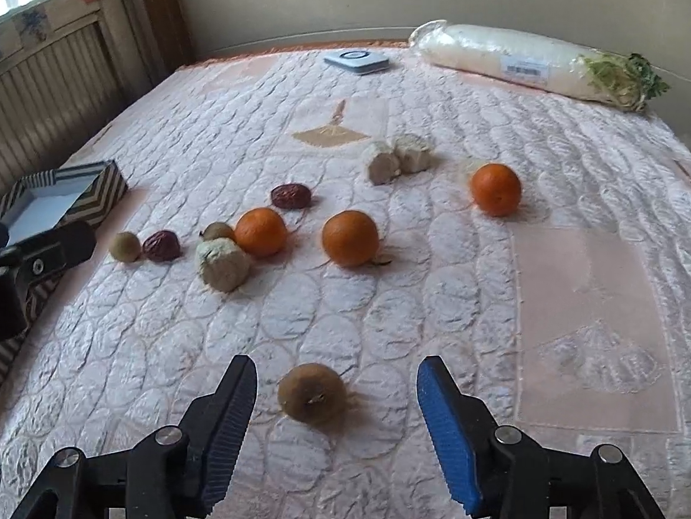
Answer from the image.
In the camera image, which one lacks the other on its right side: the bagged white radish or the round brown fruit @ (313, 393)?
The bagged white radish.

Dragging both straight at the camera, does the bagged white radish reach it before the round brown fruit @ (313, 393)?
No.

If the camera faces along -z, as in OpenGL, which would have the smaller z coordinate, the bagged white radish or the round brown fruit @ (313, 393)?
The bagged white radish.

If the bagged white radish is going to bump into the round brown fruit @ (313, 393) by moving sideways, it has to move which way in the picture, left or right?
Left.

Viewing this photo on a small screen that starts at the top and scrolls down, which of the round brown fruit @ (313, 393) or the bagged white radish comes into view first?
The bagged white radish.

